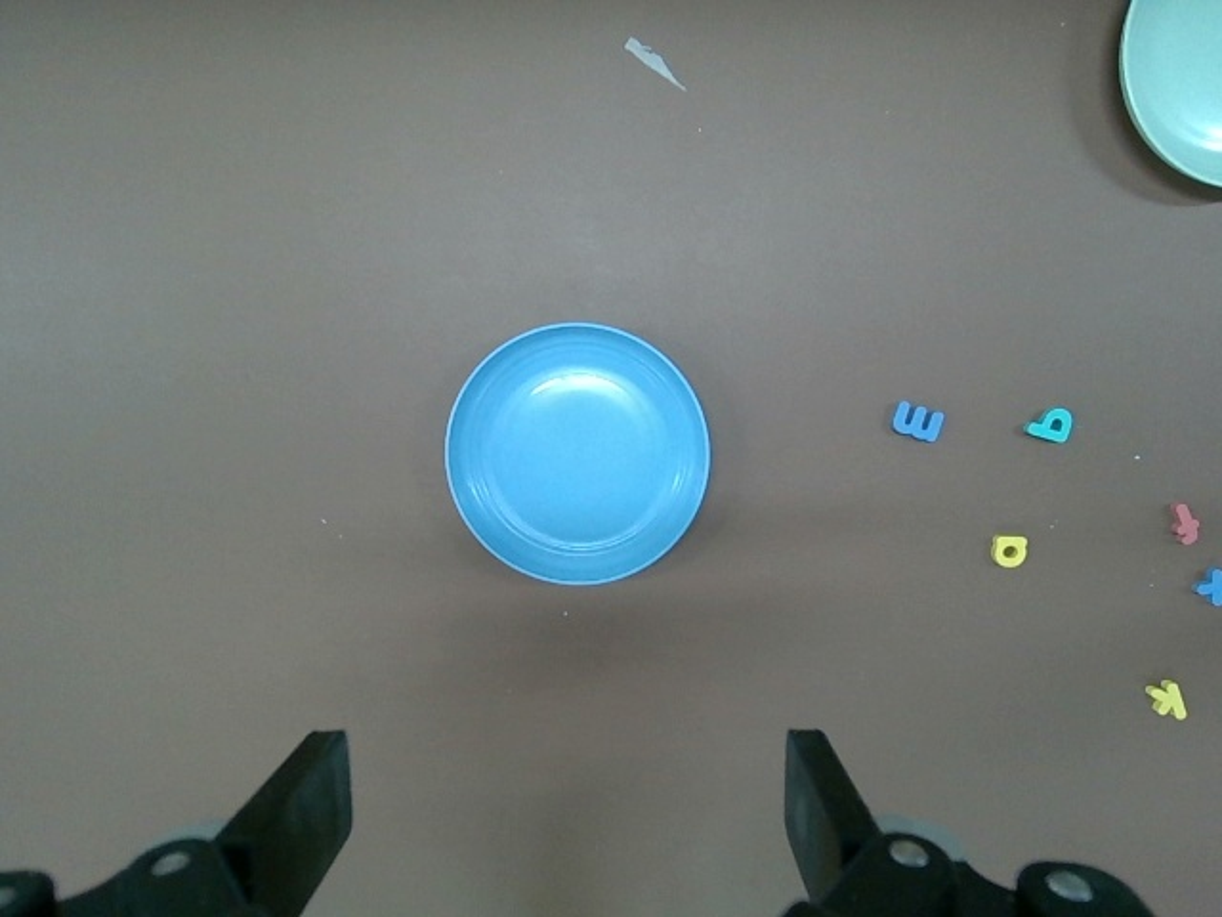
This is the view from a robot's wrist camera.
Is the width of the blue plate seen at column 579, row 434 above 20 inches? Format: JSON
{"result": false}

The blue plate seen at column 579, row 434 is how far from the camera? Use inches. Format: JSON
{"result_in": 22.4}

